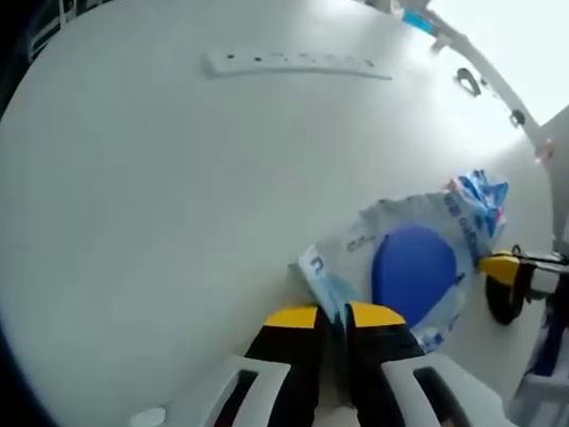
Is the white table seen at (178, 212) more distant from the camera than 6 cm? yes
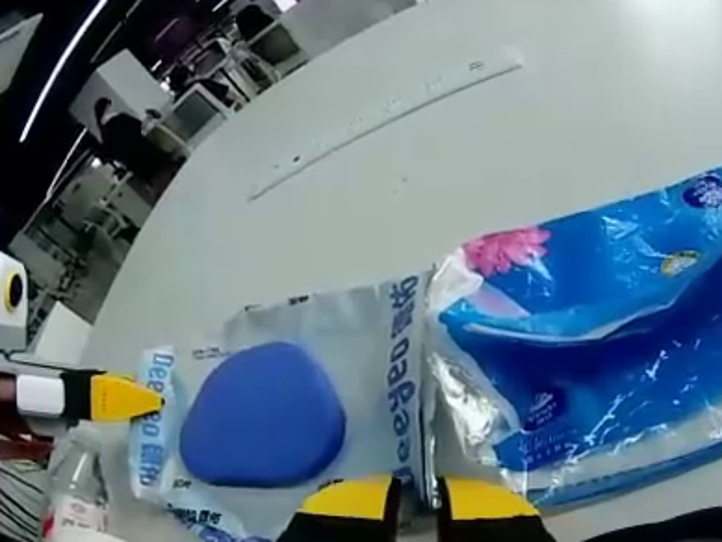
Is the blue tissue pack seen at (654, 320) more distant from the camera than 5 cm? yes
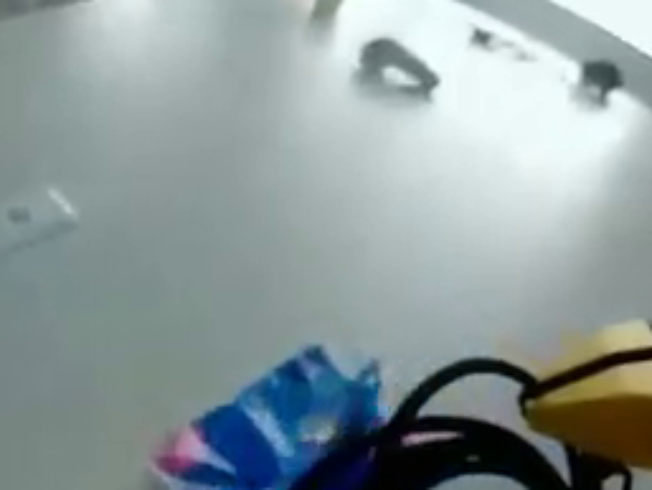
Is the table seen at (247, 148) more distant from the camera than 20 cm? yes
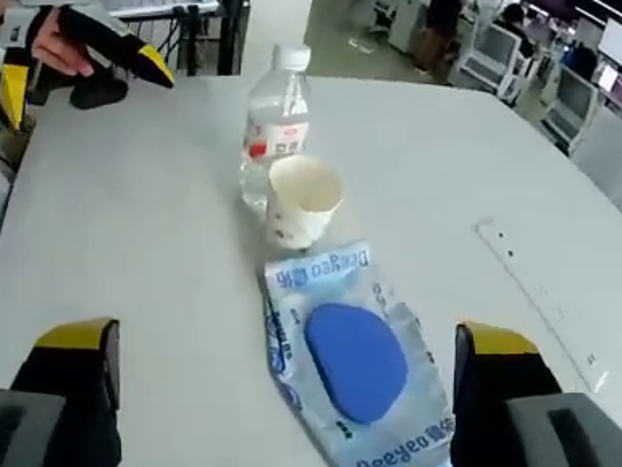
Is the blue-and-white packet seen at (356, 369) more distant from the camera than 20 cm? yes
